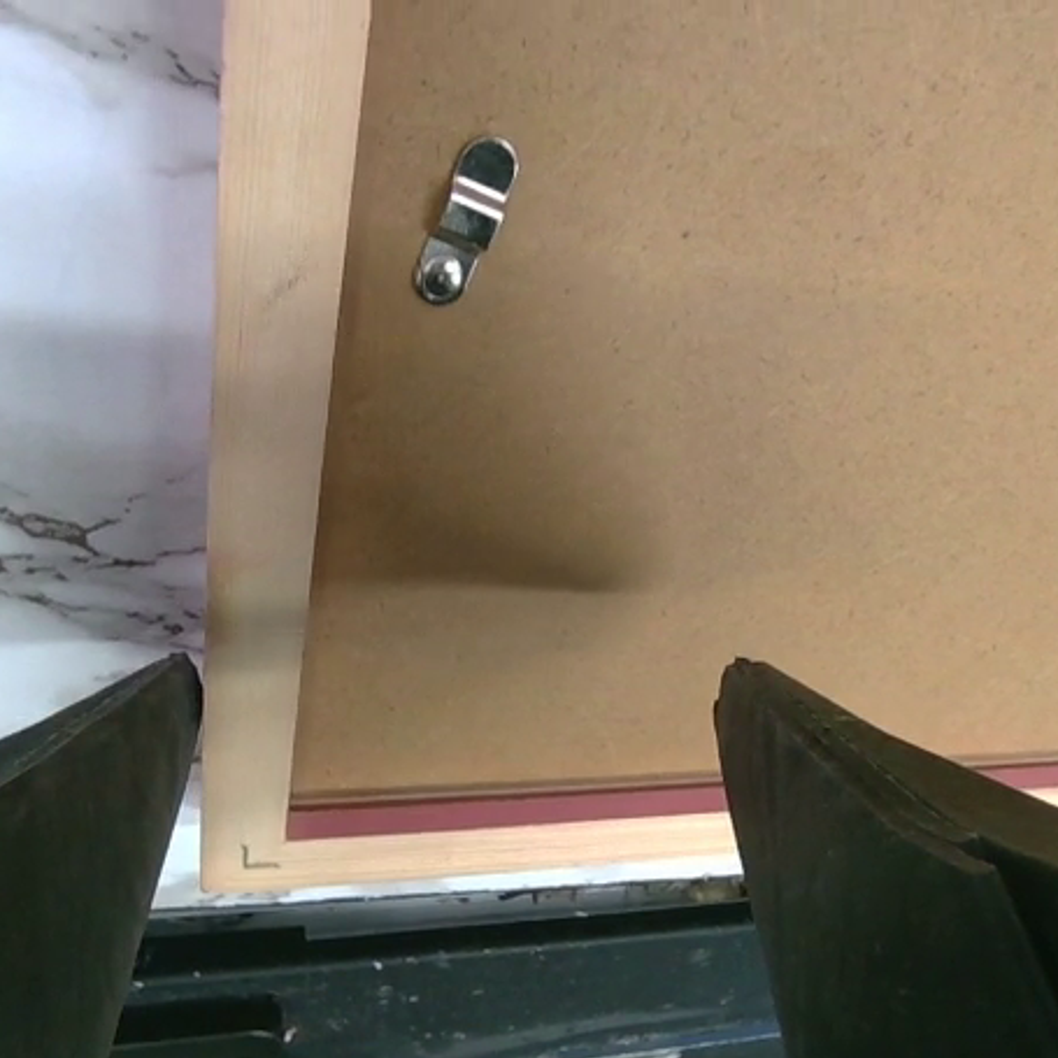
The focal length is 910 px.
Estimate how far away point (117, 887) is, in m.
0.116
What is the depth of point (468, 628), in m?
0.164
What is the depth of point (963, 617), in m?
0.196
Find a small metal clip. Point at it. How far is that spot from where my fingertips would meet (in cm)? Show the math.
Where the fingertips would meet: pixel (462, 684), depth ≈ 14.9 cm
Small metal clip: pixel (473, 219), depth ≈ 12.7 cm
Ahead = object depth - fingertip depth = 12.7 - 14.9 = -2.2 cm
Right of the fingertips ≈ 0.2 cm
Down from the fingertips ≈ -6.8 cm
Total distance = √(ahead² + right² + down²) = √((-2.2)² + 0.2² + (-6.8)²) = 7.1 cm
